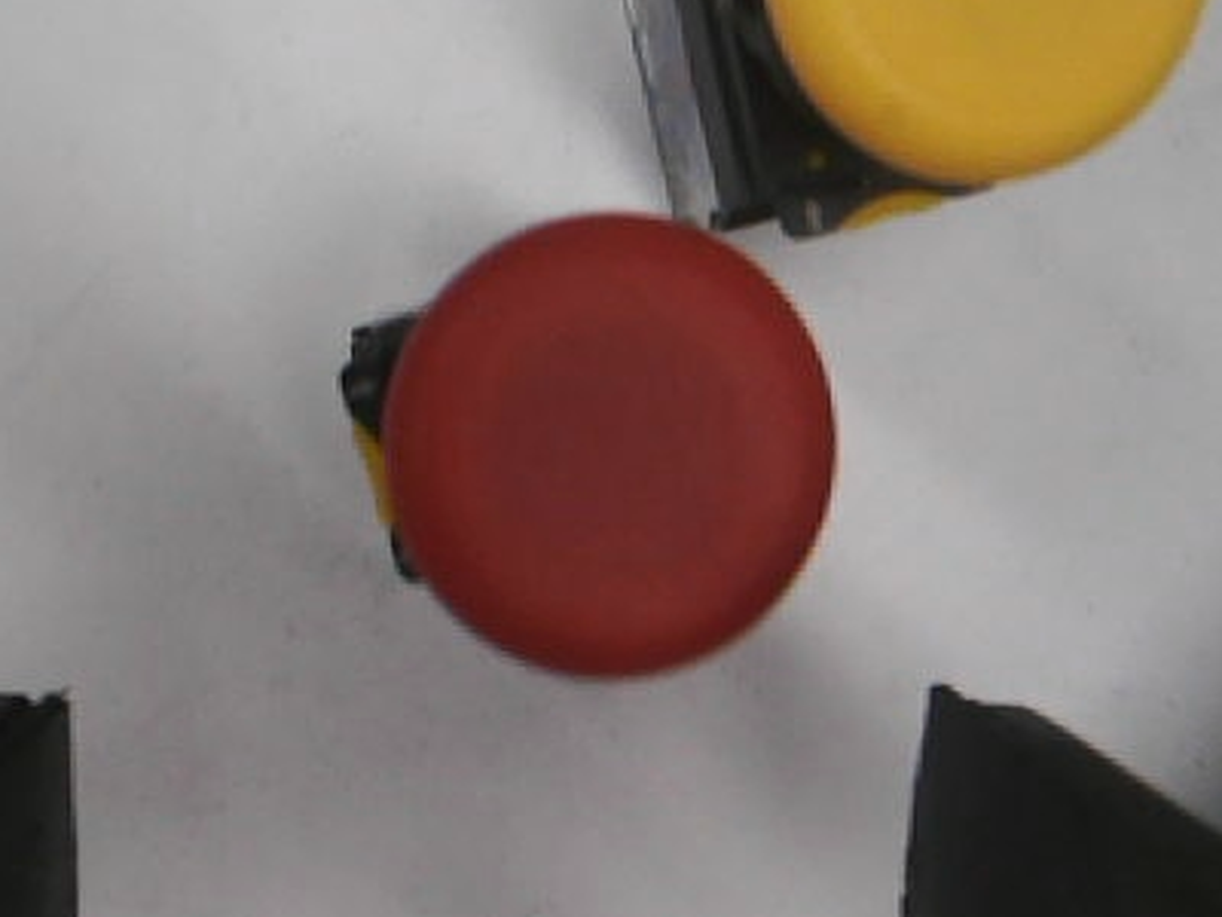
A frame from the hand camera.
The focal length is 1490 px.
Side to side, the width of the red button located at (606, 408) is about 0.038 meters.
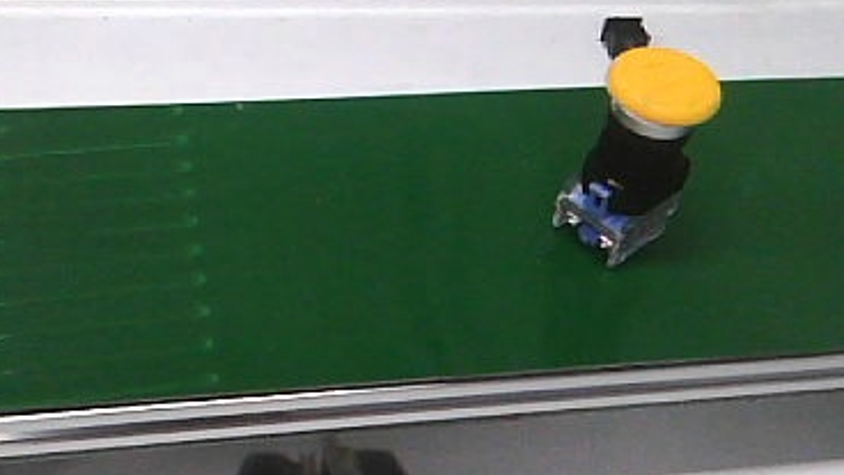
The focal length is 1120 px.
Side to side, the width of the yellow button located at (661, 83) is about 0.034 meters.
